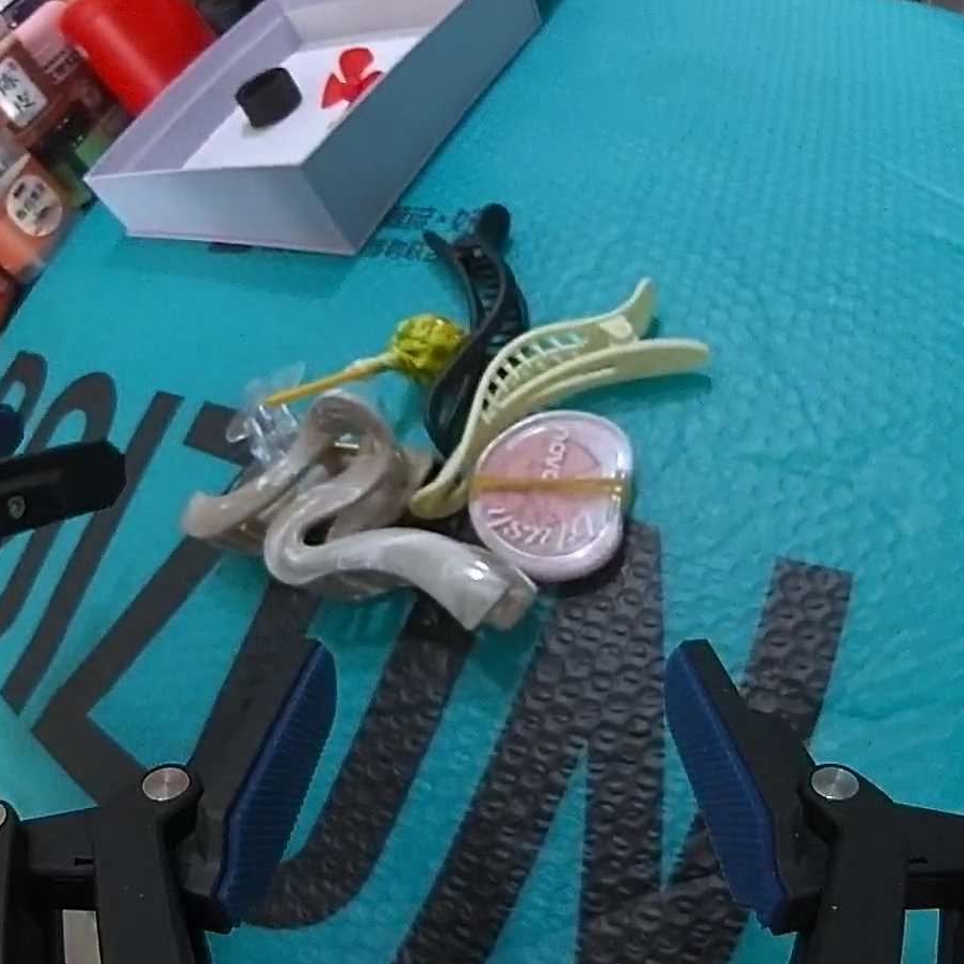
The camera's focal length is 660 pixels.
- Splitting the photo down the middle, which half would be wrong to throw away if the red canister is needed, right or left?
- Left.
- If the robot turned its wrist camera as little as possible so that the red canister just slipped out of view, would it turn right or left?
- Right.
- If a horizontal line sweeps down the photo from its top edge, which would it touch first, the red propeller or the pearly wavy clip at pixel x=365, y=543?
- The red propeller.
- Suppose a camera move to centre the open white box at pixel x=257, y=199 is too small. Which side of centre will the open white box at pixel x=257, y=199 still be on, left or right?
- Left.
